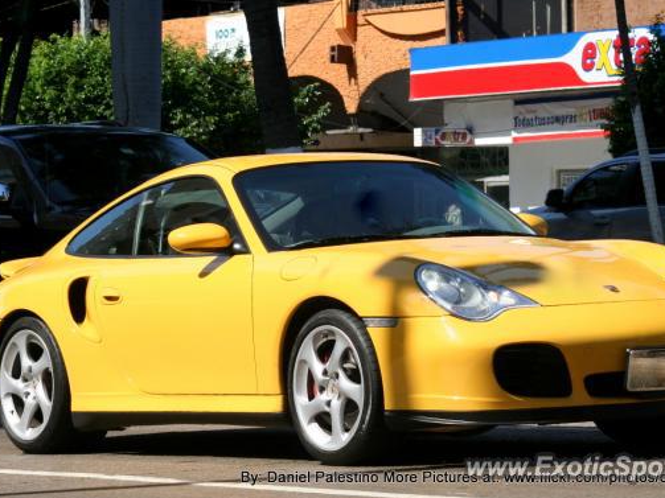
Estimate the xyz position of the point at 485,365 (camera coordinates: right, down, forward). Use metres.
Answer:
(0.60, 0.45, 7.49)

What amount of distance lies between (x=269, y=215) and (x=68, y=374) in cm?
140

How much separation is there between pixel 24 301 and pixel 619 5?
10678 millimetres

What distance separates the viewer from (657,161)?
21.4 metres

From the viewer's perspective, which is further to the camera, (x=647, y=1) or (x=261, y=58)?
(x=647, y=1)

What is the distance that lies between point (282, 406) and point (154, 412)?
0.99 metres

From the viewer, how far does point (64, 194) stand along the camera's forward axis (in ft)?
43.2

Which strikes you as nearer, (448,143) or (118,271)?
(118,271)

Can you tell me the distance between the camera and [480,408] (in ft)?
24.7

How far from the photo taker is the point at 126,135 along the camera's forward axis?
13.8 meters

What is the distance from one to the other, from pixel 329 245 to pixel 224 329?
0.60m

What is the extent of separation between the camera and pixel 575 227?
2182 centimetres

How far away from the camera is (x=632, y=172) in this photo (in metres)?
21.4

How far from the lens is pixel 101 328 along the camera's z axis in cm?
914

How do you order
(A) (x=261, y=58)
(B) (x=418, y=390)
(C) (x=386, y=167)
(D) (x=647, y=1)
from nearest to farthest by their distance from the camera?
(B) (x=418, y=390) < (C) (x=386, y=167) < (A) (x=261, y=58) < (D) (x=647, y=1)

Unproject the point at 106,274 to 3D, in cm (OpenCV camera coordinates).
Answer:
(-108, 12, 919)

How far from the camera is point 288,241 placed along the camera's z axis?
8472 mm

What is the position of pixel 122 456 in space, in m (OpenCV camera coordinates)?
(-1.00, 0.99, 9.16)

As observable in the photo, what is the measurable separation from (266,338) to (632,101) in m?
11.2

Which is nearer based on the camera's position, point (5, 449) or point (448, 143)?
point (5, 449)

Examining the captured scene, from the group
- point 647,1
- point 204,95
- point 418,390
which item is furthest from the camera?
point 204,95

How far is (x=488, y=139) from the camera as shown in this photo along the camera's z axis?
43.7m

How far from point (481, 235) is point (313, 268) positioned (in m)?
0.98
